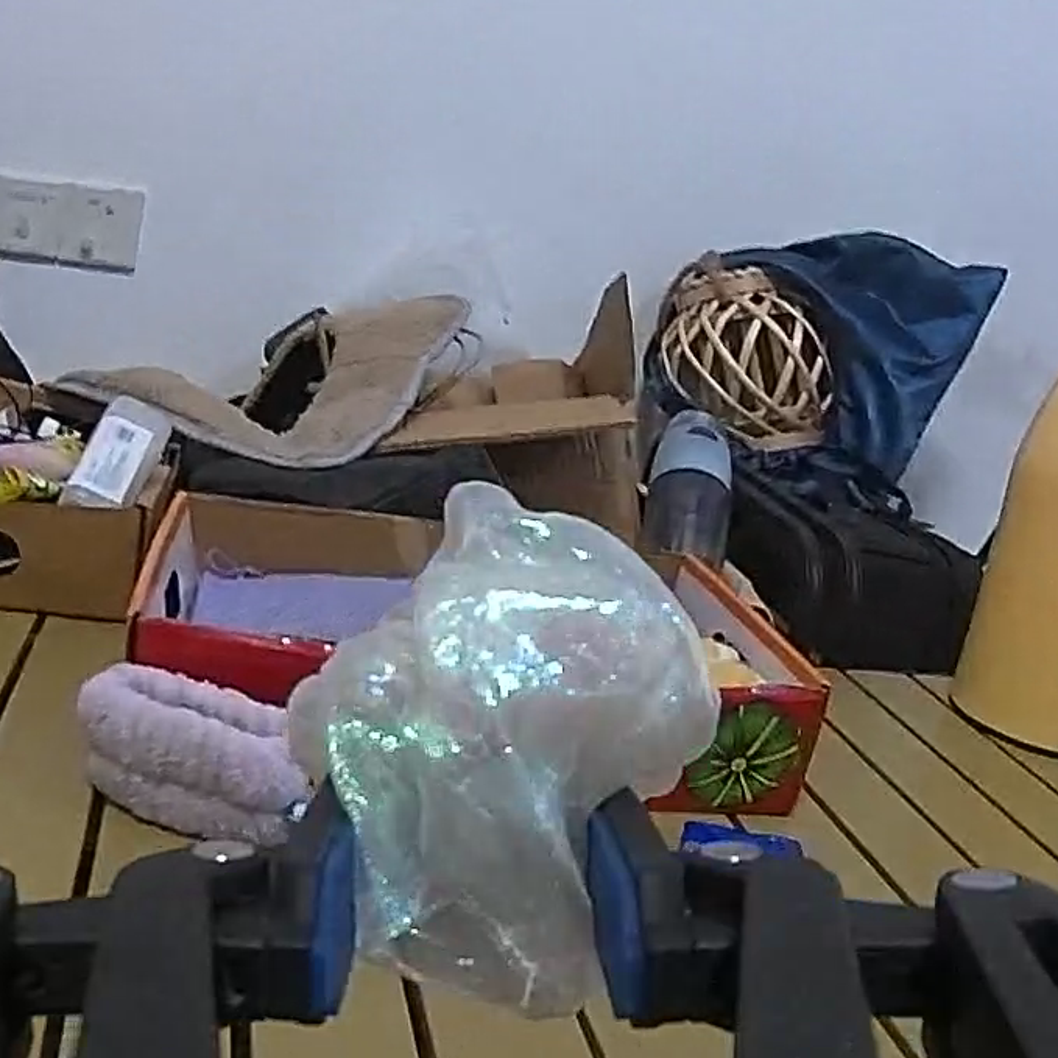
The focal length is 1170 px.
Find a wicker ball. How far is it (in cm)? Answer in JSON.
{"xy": [740, 351], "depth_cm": 116.9}
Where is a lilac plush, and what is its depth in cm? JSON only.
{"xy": [178, 753], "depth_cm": 43.6}
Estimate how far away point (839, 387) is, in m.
1.158
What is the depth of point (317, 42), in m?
1.159
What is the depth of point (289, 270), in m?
1.217
